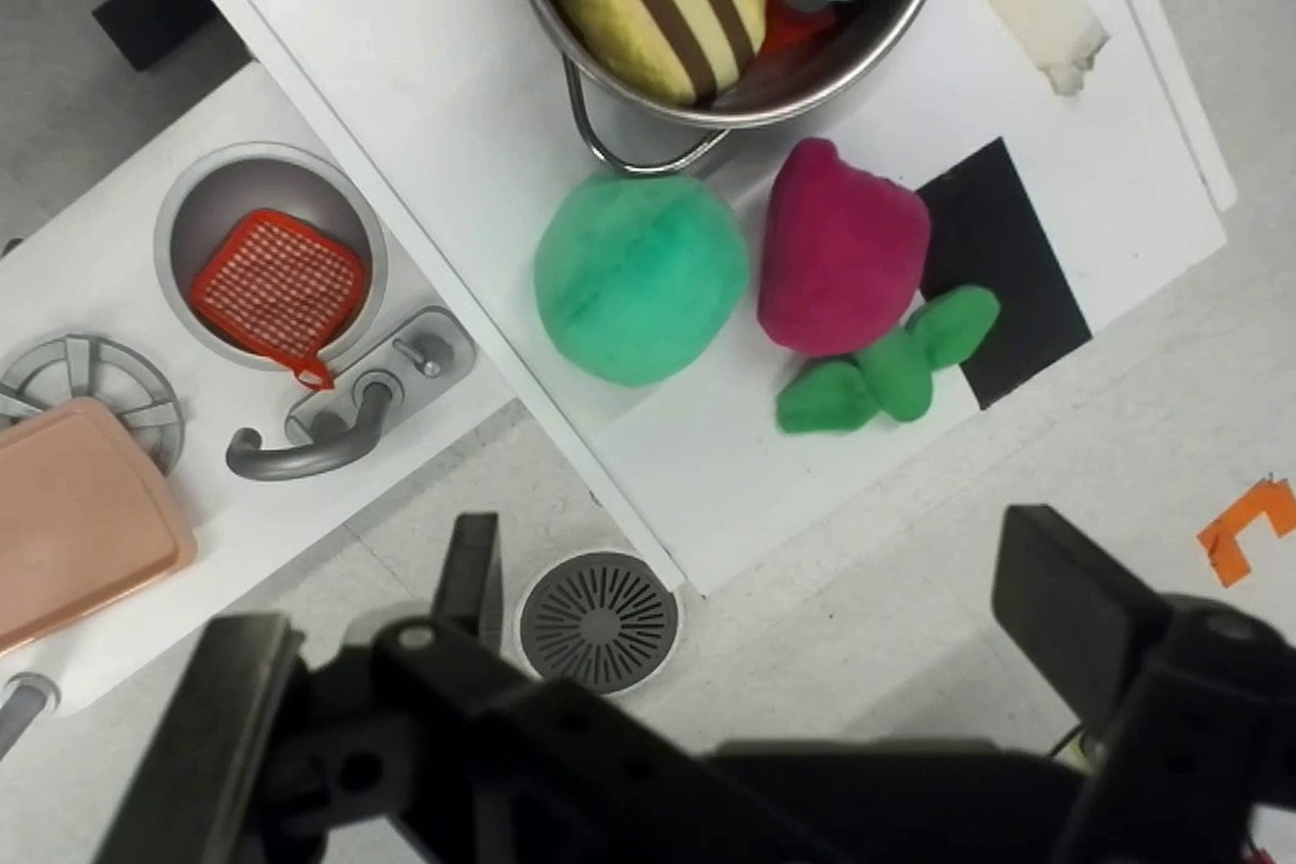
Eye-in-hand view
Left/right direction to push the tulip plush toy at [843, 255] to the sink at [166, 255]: left.
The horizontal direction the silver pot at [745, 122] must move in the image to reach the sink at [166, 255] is left.
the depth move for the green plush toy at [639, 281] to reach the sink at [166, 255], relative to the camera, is farther
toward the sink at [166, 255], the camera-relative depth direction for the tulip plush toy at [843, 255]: farther
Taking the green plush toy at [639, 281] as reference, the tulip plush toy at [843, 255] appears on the right side in the photo.
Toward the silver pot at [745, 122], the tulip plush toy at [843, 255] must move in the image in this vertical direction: up.
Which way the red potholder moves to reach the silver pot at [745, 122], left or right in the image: right.
